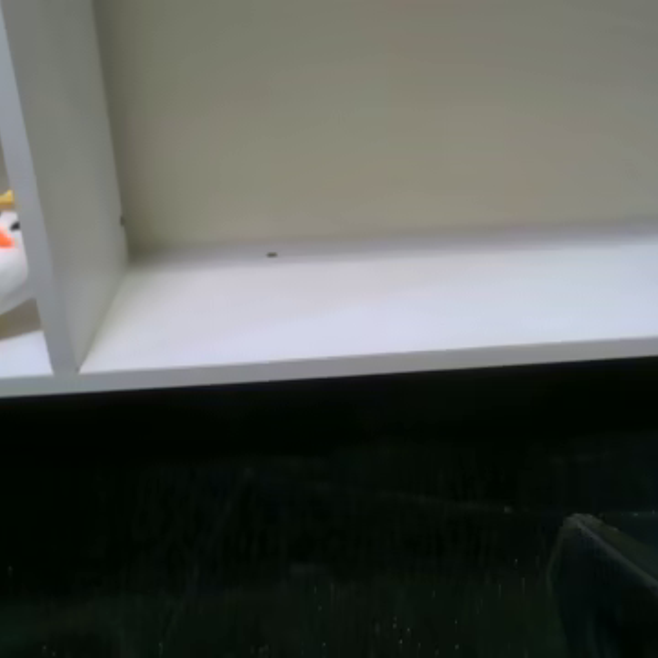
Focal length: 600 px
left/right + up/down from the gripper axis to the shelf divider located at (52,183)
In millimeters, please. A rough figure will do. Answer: 110 millimetres left, 0 millimetres up
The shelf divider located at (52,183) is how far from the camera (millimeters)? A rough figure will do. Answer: ~294 millimetres
